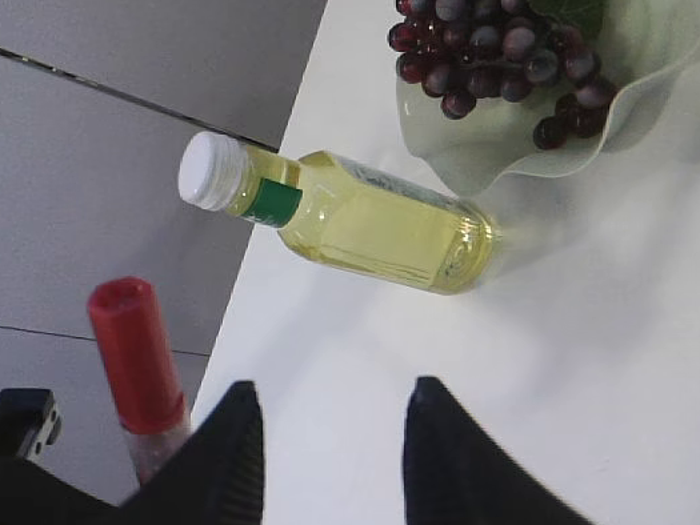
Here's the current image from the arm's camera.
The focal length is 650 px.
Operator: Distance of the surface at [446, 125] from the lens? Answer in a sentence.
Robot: From where the picture was taken, the surface at [446, 125] is about 442mm away.
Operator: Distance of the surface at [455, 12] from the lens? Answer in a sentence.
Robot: From where the picture was taken, the surface at [455, 12] is about 403mm away.
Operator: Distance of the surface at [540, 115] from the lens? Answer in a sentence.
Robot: From where the picture was taken, the surface at [540, 115] is about 420mm away.
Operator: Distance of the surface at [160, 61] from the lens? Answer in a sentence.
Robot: From where the picture was taken, the surface at [160, 61] is about 956mm away.
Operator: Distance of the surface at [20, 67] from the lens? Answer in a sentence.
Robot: From where the picture was taken, the surface at [20, 67] is about 871mm away.
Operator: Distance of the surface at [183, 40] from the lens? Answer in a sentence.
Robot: From where the picture was taken, the surface at [183, 40] is about 959mm away.
